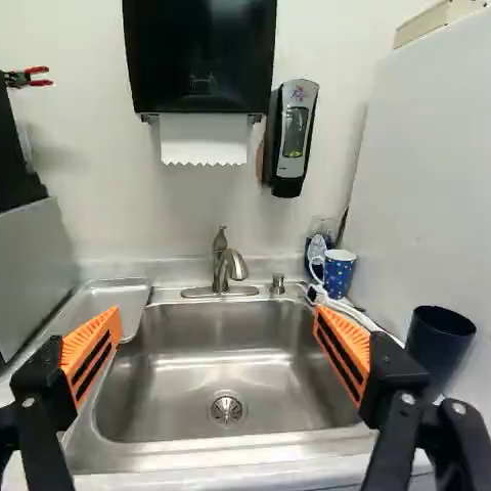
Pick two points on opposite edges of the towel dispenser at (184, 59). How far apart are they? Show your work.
Actual span ≈ 28.8 cm
Edge pixels: (127, 59), (272, 59)
Span in pixels = 272 − 127 = 145 px
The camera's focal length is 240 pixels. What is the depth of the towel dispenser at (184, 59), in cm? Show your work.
Distance = focal length × actual span / span in pixels = 240 × 28.8 / 145 = 47.7 cm
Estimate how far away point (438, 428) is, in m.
0.099
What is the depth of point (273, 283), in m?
0.820
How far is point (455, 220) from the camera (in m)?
0.442
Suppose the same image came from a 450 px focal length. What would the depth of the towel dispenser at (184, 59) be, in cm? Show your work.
Distance = focal length × actual span / span in pixels = 450 × 28.8 / 145 = 89.4 cm
